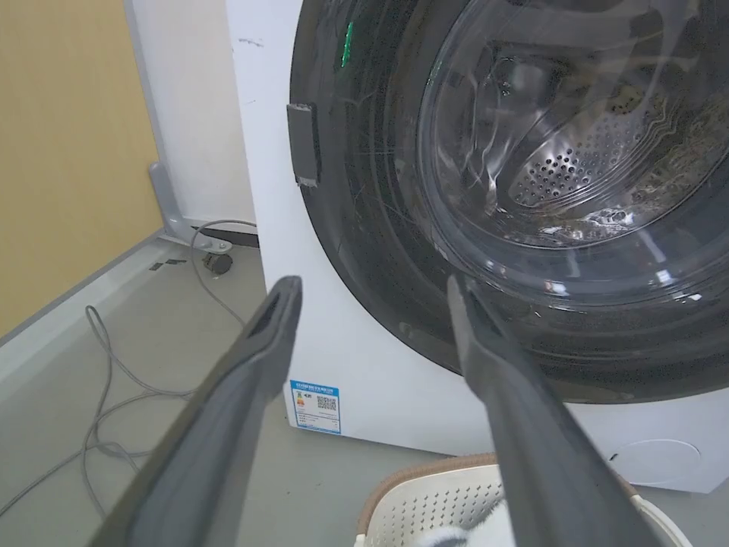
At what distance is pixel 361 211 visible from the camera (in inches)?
12.70

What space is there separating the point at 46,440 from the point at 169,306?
1.113 feet

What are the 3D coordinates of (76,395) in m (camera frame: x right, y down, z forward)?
(-0.517, 0.219, 0.674)

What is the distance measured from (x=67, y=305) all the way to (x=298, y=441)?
60.0cm

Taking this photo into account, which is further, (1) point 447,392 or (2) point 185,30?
(2) point 185,30

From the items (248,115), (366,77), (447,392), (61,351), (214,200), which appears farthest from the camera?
(214,200)

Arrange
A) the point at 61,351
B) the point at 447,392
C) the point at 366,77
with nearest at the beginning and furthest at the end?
the point at 366,77 → the point at 447,392 → the point at 61,351

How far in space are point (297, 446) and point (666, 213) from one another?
0.570 metres

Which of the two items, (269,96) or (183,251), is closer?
(269,96)

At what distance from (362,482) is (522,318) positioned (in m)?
0.351

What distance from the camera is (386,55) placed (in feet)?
0.866

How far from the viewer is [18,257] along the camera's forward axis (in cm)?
68.5

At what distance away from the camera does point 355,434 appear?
0.553 metres

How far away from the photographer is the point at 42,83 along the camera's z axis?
0.659 metres

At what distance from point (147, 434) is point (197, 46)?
30.60 inches

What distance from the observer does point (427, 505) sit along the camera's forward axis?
425 millimetres

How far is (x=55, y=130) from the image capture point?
2.292ft

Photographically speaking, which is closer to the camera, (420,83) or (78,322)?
(420,83)

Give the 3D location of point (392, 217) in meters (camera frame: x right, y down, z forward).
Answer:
(0.024, -0.050, 0.333)

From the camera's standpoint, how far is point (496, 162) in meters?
0.338

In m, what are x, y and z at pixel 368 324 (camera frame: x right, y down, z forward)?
(0.004, 0.058, 0.421)

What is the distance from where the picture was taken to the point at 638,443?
440 mm

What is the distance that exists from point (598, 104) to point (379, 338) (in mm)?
314
